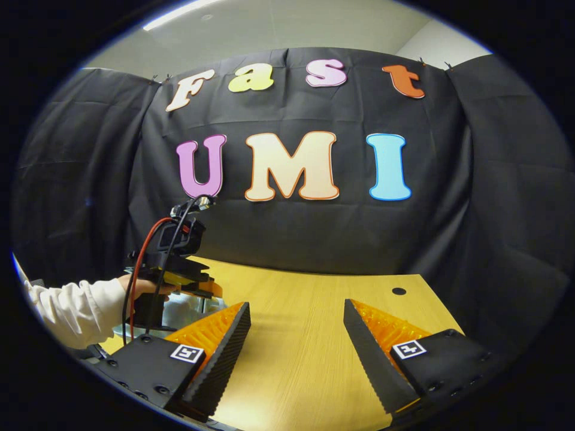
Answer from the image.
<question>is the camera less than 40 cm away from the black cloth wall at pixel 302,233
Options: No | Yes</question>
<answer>No</answer>
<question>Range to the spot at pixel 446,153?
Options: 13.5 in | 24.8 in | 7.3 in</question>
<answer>24.8 in</answer>
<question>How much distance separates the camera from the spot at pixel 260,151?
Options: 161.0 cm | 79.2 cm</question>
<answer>79.2 cm</answer>
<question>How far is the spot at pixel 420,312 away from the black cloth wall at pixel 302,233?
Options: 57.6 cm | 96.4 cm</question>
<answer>57.6 cm</answer>
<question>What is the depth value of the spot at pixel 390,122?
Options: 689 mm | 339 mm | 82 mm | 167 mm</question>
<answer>689 mm</answer>
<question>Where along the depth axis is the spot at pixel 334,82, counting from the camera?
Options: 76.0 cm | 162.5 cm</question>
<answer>76.0 cm</answer>
